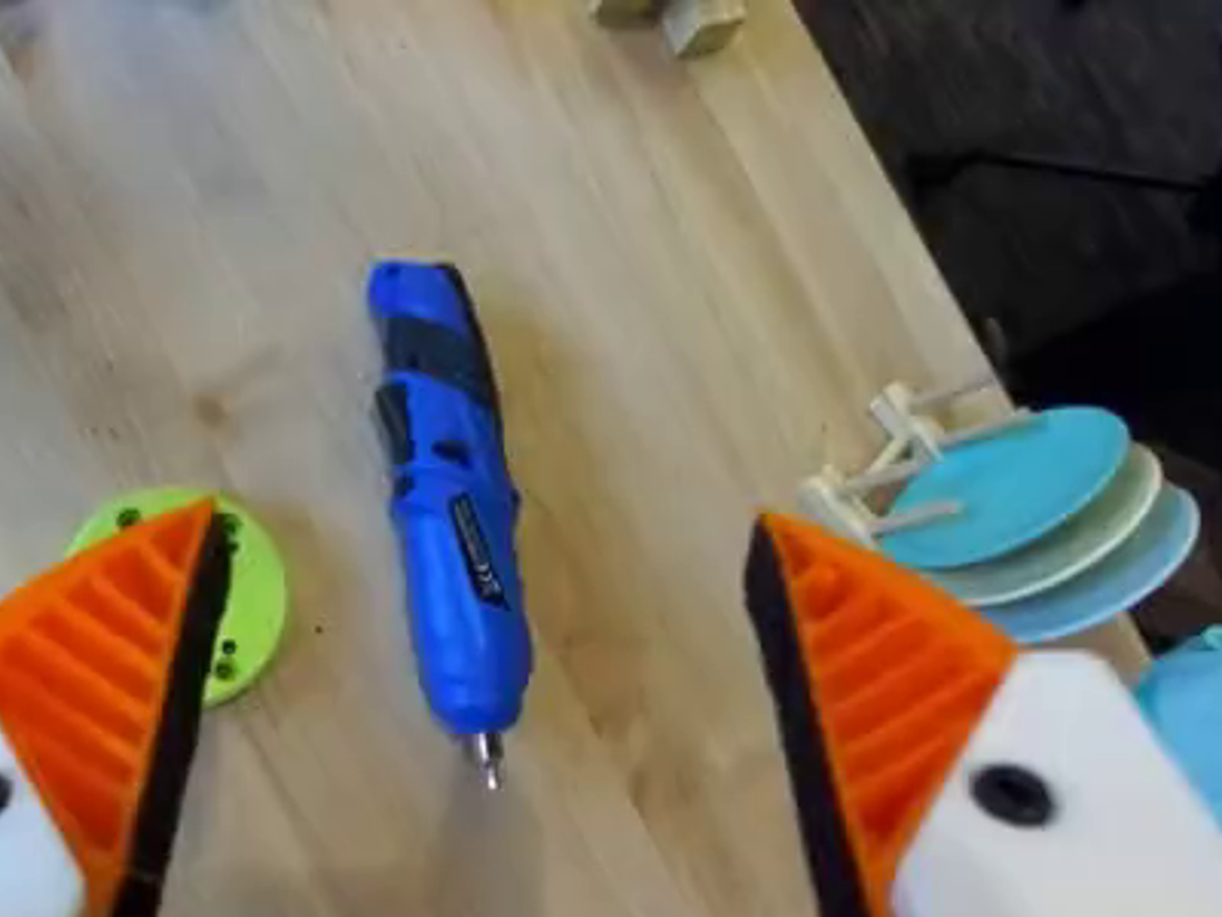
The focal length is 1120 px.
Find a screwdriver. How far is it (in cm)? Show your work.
Pixel: (447, 490)
Endpoints: (424, 265), (483, 735)
Span in pixels = √((483 − 424)² + (735 − 265)²) = 474 px
Actual span ≈ 20.1 cm
Depth = focal length × actual span ÷ span in pixels = 1120 × 20.1 ÷ 474 = 47.5 cm
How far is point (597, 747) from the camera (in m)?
0.501
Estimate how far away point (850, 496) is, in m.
0.556
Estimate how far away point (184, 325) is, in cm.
47.9
